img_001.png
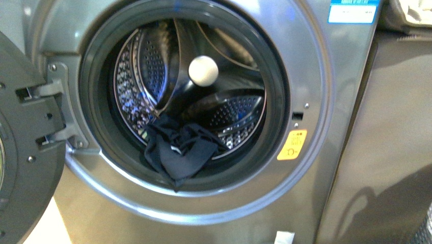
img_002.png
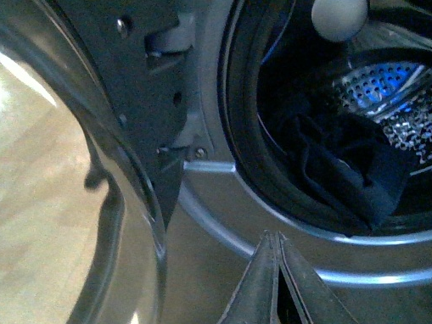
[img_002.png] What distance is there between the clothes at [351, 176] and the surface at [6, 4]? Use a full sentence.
Taking depth into account, the clothes at [351, 176] and the surface at [6, 4] are 33.8 cm apart.

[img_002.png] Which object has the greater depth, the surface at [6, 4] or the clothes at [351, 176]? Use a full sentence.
Between the surface at [6, 4] and the clothes at [351, 176], the one lying at greater depth is the clothes at [351, 176].

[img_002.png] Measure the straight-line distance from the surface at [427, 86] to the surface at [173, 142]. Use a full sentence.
The distance separating the surface at [427, 86] and the surface at [173, 142] is roughly 66.2 cm.

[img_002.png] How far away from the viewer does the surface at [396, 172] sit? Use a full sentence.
Measured from the camera, the surface at [396, 172] is 39.9 cm away.

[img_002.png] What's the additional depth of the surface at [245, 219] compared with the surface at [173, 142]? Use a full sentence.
With the surface at [173, 142] set to zero depth, the surface at [245, 219] sits at 9.0 cm.

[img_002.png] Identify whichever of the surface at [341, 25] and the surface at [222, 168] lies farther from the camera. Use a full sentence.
As for the surface at [341, 25] and the surface at [222, 168], the farther away is the surface at [341, 25].

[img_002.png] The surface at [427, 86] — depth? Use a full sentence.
The photo places the surface at [427, 86] at a depth of 71.1 cm.

